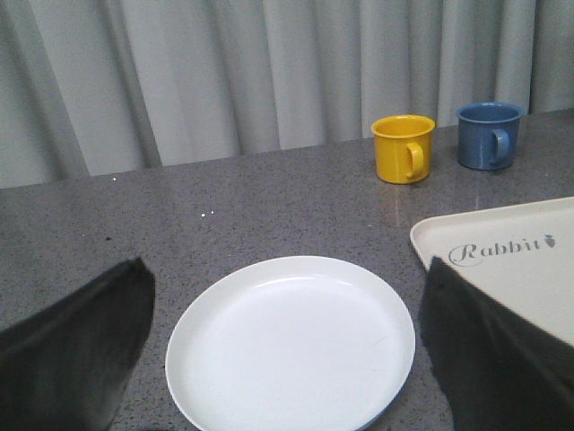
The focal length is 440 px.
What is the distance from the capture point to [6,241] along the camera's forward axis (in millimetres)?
572

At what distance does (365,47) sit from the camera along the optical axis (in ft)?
2.187

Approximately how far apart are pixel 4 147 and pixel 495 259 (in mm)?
712

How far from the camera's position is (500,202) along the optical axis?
1.627 feet

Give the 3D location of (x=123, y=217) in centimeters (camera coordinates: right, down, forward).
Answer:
(-21.9, 2.9, 58.7)

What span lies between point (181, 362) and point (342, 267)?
15.9 cm

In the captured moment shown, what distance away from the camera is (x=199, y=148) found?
720 mm

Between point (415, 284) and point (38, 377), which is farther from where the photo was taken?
point (415, 284)

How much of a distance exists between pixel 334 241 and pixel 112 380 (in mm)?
396

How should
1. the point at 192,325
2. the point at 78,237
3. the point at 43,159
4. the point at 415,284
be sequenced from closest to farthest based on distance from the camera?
the point at 192,325
the point at 415,284
the point at 78,237
the point at 43,159

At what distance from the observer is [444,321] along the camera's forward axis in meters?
0.098

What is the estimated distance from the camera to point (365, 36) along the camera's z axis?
65.9 centimetres

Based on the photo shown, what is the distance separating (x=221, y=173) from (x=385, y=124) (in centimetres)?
25.5

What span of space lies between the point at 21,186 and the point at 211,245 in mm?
428

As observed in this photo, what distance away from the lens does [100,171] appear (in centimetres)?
72.8

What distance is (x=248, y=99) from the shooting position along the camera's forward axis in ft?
2.305

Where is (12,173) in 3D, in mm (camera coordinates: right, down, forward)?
(-447, -35, 719)

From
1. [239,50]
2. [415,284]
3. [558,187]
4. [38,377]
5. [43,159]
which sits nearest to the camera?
[38,377]

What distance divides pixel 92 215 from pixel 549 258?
0.542 meters

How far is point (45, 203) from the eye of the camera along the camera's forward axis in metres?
0.662

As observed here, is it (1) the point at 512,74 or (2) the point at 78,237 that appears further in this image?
(1) the point at 512,74

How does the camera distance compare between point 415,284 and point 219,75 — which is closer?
point 415,284

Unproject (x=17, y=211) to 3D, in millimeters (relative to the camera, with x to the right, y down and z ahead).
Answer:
(-396, 23, 649)
